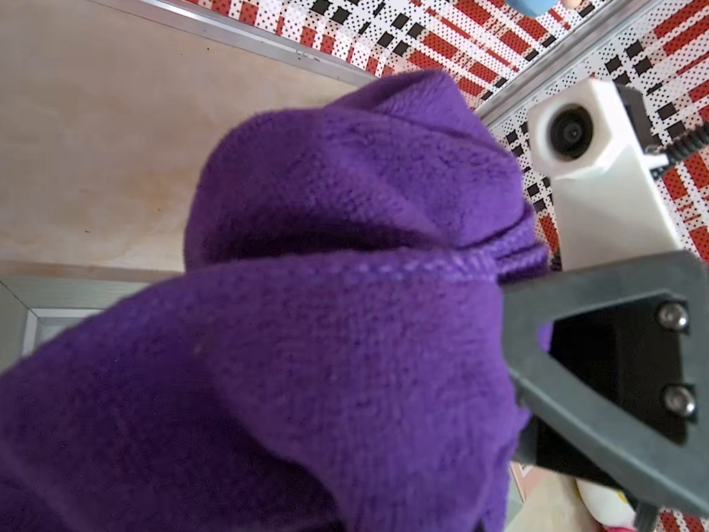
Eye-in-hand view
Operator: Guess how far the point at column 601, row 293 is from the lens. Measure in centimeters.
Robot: 9.9 cm.
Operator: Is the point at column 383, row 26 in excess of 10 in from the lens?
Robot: Yes.
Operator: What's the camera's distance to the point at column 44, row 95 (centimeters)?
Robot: 31.2 cm.
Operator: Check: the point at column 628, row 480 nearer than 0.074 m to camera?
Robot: No.
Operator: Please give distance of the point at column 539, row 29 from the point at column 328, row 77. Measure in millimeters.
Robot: 372 mm.
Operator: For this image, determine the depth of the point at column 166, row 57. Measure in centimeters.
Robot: 38.5 cm.
